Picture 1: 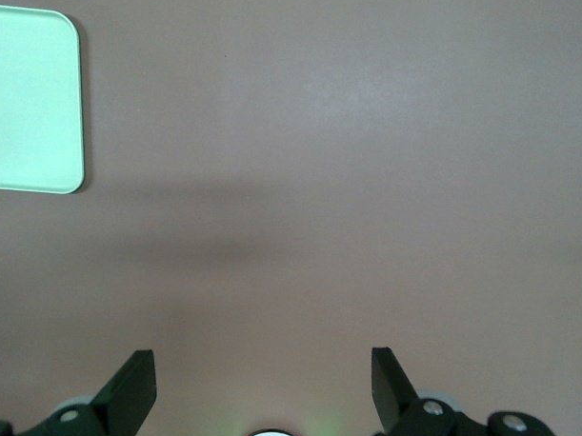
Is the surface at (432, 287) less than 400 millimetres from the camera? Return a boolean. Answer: False
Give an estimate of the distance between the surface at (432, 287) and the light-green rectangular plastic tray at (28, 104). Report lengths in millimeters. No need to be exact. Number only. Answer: 718
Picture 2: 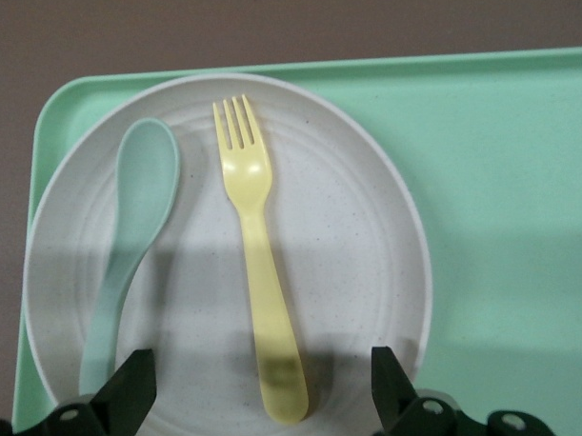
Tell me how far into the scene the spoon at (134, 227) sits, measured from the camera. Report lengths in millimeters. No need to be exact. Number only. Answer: 176
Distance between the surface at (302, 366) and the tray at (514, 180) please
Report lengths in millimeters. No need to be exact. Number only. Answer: 138
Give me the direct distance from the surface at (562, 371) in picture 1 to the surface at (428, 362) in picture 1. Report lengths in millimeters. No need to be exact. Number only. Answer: 246
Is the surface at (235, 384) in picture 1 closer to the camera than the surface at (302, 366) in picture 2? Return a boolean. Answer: False
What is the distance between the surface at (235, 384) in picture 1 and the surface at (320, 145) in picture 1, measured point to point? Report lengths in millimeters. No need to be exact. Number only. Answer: 454
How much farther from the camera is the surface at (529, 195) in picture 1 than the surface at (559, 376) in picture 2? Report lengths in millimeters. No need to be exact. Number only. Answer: 424
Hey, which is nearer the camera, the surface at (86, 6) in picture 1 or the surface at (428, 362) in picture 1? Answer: surface at (86, 6) in picture 1
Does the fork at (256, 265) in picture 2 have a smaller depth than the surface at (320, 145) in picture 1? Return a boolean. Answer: True
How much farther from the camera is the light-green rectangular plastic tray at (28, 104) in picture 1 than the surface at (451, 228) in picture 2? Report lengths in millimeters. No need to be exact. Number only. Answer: 381
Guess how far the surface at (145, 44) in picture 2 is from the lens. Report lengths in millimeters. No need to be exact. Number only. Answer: 221
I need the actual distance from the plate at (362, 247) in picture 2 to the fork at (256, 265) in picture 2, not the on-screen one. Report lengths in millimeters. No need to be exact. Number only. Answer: 51
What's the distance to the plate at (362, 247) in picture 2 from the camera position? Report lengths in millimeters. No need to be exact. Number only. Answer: 177
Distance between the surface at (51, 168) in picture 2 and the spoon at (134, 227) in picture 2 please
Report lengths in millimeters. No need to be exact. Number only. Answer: 83
